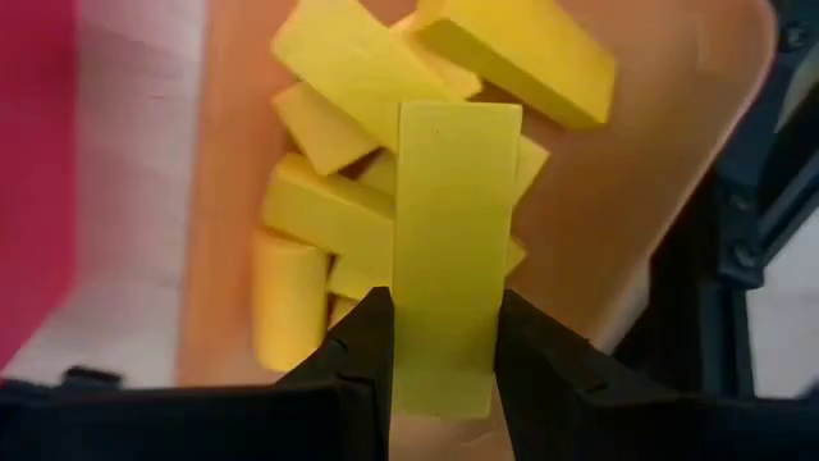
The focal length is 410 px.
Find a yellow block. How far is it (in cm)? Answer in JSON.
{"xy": [462, 135], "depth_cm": 7.9}
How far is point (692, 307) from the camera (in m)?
0.129
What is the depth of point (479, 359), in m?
0.091
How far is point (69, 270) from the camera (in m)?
0.187
